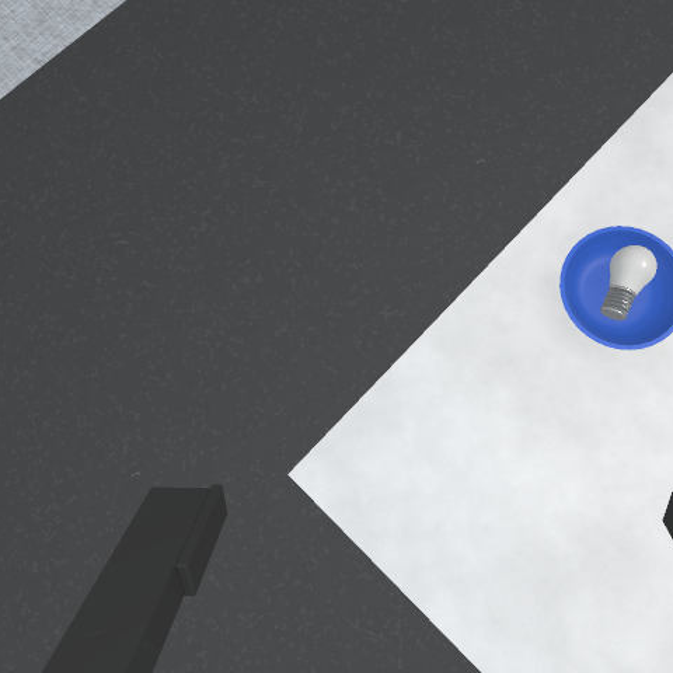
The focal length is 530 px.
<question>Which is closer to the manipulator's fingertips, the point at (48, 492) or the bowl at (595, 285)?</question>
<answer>the bowl at (595, 285)</answer>
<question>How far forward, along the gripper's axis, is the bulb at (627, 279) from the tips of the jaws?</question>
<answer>22.0 cm</answer>
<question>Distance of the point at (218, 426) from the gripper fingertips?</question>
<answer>26.2 cm</answer>
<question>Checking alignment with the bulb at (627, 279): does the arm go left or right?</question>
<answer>right</answer>
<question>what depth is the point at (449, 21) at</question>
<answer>39.9 cm</answer>
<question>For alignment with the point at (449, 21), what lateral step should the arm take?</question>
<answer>right 2.2 cm</answer>
